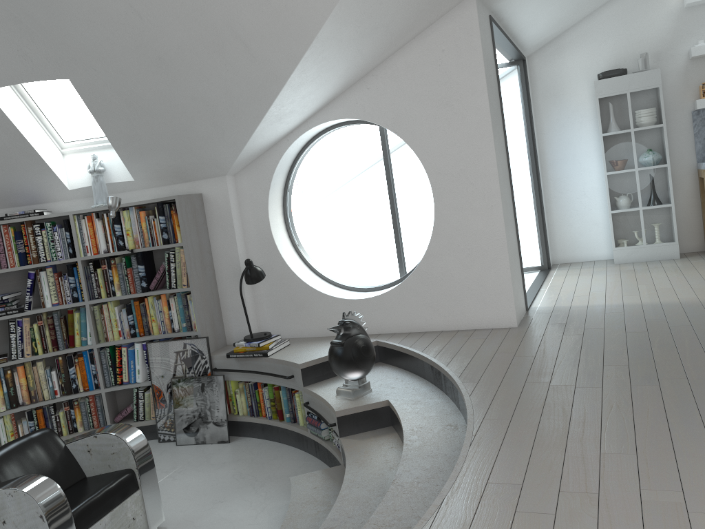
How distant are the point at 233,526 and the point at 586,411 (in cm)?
216

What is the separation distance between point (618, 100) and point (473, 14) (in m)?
25.2

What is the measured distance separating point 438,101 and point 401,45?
0.50 metres

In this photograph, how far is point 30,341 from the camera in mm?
5113

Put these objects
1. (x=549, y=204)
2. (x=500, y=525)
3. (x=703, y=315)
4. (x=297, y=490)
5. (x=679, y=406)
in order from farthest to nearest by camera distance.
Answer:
1. (x=549, y=204)
2. (x=703, y=315)
3. (x=297, y=490)
4. (x=679, y=406)
5. (x=500, y=525)

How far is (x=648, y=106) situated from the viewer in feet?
86.3

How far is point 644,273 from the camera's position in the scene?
589cm

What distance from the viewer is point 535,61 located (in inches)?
279

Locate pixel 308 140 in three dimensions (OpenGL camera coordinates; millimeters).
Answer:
(-384, 911, -5283)

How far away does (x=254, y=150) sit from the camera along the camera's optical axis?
5004 millimetres

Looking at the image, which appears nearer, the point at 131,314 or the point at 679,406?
the point at 679,406

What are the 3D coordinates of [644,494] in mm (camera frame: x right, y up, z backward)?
(984, -837, -2054)

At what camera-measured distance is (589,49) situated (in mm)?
6855

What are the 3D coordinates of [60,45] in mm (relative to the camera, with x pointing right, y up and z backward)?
(-1883, 1295, -3931)

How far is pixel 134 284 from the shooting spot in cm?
525

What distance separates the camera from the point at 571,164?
7.09 meters

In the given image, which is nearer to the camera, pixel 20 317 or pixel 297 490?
pixel 297 490

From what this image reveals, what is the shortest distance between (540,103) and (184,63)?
180 inches

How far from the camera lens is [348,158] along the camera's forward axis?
3669 centimetres

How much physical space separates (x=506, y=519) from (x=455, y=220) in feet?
9.30

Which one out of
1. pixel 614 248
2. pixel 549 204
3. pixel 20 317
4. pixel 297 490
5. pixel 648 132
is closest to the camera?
pixel 297 490

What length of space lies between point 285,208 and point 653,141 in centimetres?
2525

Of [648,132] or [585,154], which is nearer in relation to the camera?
[585,154]
